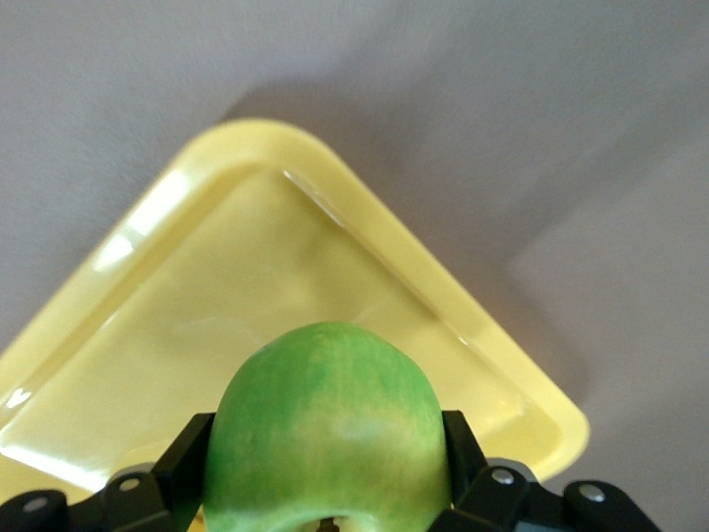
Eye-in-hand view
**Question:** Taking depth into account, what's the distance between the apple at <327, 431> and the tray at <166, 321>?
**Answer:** About 13.6 centimeters

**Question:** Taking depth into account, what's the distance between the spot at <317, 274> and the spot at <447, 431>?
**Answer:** About 9.5 centimeters

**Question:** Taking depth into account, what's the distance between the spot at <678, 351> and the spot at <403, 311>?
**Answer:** About 17.2 centimeters

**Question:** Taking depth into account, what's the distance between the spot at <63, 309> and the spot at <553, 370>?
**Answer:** About 25.2 centimeters

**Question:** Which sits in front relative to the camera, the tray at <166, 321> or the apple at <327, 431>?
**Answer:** The apple

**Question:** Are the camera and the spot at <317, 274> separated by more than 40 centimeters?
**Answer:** No

